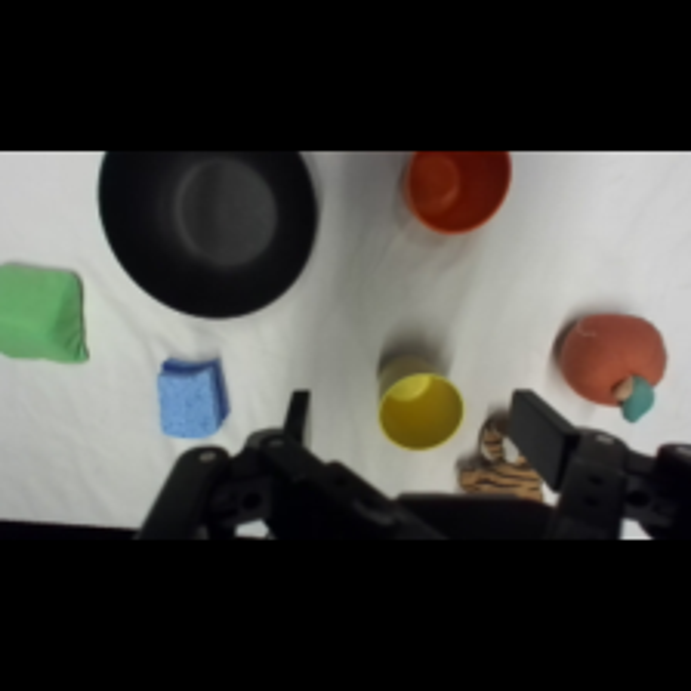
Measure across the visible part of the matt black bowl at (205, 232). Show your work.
True size ~ 16.6 cm
Edge pixels: (109, 234), (313, 234)
Apparent size = 313 - 109 = 204 px
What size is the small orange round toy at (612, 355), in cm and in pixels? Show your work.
True size ~ 8.5 cm
Edge pixels: (612, 316), (612, 405)
Apparent size = 405 - 316 = 89 px
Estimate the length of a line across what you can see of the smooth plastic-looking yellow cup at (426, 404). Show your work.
True size ~ 8.4 cm
Edge pixels: (380, 404), (461, 404)
Apparent size = 461 - 380 = 81 px
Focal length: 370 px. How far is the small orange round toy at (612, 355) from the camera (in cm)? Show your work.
Distance = focal length * true size / apparent size = 370 * 8.5 / 89 = 35.3 cm
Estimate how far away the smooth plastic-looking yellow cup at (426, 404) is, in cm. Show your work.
Distance = focal length * true size / apparent size = 370 * 8.4 / 81 = 38.4 cm
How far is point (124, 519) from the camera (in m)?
0.473
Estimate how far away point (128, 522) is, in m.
0.475
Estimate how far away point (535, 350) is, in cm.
41.1
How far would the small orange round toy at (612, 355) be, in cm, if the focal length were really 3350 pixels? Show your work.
Distance = focal length * true size / apparent size = 3350 * 8.5 / 89 = 319.9 cm
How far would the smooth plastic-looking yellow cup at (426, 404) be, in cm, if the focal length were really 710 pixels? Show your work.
Distance = focal length * true size / apparent size = 710 * 8.4 / 81 = 73.6 cm
